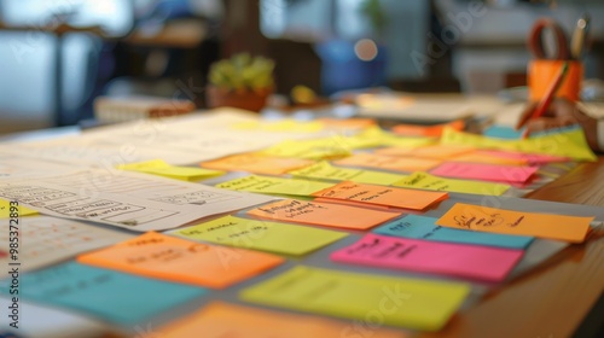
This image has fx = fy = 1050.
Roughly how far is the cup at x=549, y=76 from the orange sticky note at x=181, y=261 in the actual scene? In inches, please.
Straight line: 32.4 inches.

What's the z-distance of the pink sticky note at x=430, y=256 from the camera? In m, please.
The pink sticky note at x=430, y=256 sits about 0.624 metres away.

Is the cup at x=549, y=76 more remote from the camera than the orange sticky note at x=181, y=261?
yes

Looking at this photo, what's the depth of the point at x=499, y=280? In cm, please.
The camera is 58.9 centimetres from the point at x=499, y=280.

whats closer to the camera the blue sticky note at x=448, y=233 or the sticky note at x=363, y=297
The sticky note is the nearer one.

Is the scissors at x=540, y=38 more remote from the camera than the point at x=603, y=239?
yes

